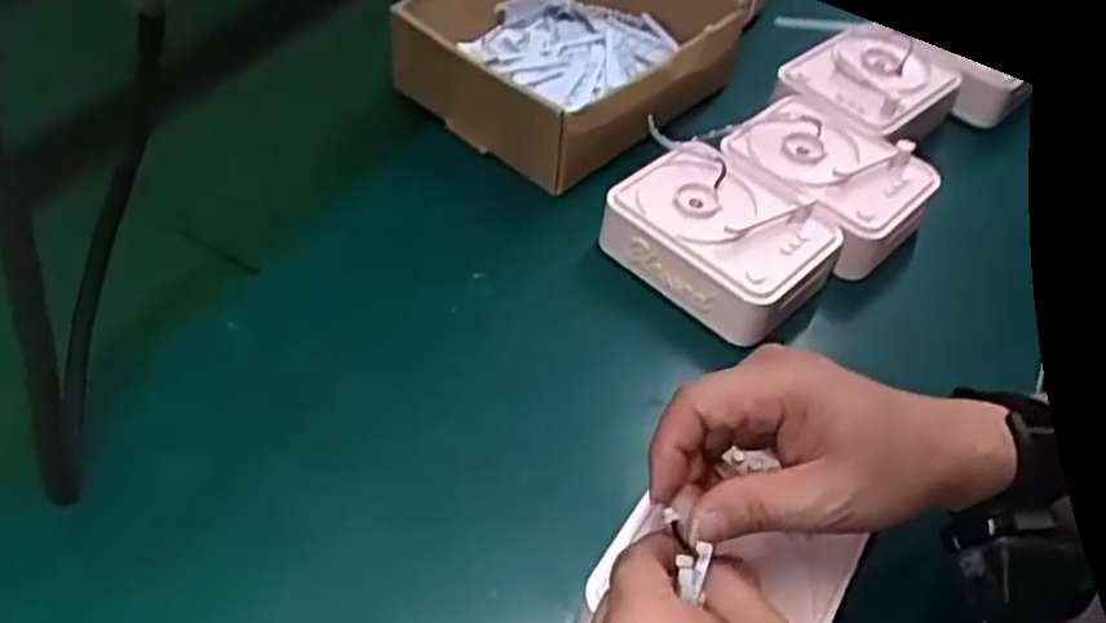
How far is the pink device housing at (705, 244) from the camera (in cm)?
55.5
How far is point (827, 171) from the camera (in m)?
0.58
